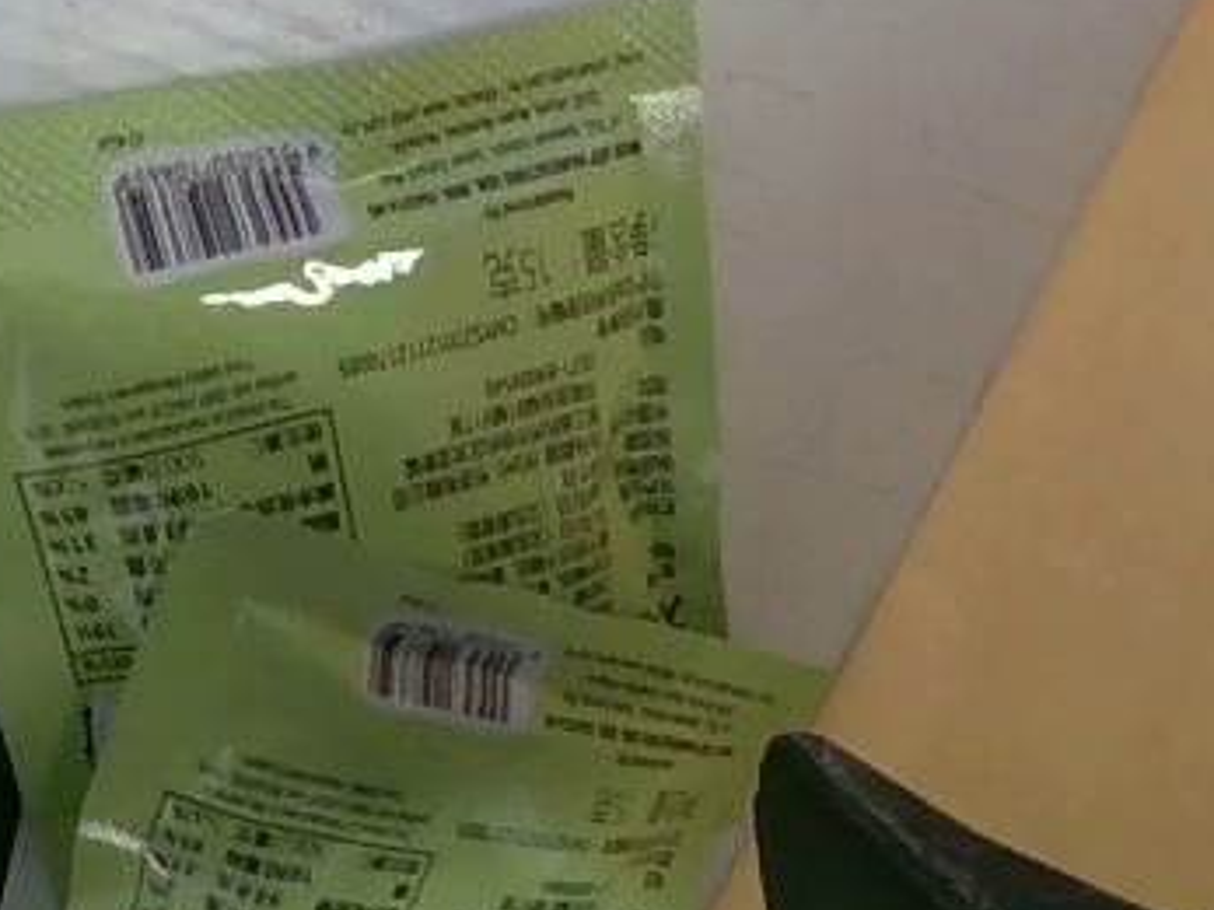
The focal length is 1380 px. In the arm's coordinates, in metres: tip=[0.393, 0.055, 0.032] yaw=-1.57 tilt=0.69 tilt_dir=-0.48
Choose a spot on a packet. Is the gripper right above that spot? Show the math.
Packet: at (407, 813)
Spot straight below the gripper: (370, 758)
Gap right in the image ~ 0.005 m
Gap up in the image ~ -0.007 m
Image right, in the arm's axes = (cos(yaw), sin(yaw)) = (cos(-1.57), sin(-1.57)) = (0.001, -1.000)
Image up, in the arm's axes = (-sin(yaw), cos(yaw)) = (1.000, 0.001)
Move = gap right * image right + gap up * image up = 0.005 * (0.001, -1.000) + (-0.007) * (1.000, 0.001) = (-0.007, -0.005) m
Goal = tip + move = (0.393, 0.055) + (-0.007, -0.005) = (0.386, 0.050) m
Length of the move = sqrt((-0.007)**2 + (-0.005)**2) = 0.009 m
Lined up (within 0.02 m)? 0.009 < 0.02, so yes
